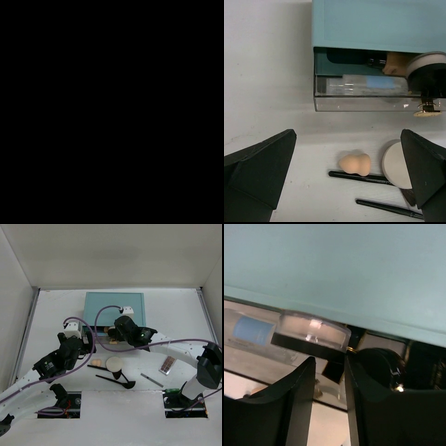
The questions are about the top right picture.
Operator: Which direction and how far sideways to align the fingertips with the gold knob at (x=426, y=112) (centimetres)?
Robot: 10.3 cm to the right
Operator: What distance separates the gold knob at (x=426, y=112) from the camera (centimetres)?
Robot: 25.5 cm
